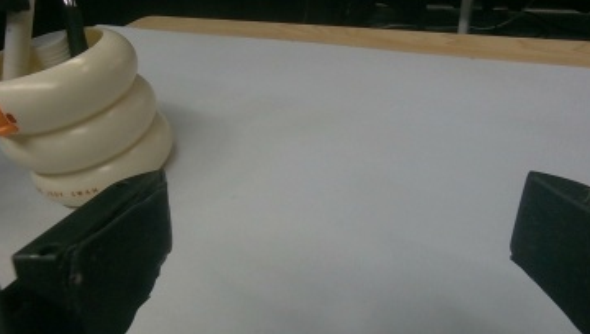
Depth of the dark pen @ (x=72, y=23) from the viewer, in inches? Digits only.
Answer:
9.7
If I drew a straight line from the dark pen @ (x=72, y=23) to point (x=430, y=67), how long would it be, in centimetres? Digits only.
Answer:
29.1
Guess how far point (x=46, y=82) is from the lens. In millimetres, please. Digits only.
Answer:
200
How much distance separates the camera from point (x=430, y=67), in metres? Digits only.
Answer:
0.329
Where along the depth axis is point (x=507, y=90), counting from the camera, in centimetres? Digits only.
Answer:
28.1
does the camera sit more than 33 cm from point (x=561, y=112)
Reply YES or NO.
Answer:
NO
